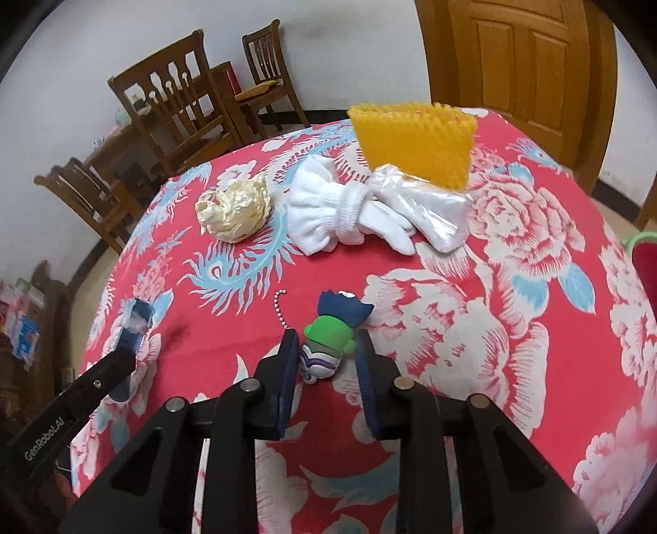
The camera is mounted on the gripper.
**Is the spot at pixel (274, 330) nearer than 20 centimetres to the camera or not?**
yes

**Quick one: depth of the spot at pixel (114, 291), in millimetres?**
231 millimetres

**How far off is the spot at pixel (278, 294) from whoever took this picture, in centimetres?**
16.3 centimetres

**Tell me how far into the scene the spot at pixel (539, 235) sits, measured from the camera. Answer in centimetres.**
13.3 centimetres

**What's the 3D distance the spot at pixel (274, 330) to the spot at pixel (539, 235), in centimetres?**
19.6 centimetres

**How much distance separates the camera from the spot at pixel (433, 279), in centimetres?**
14.0 centimetres

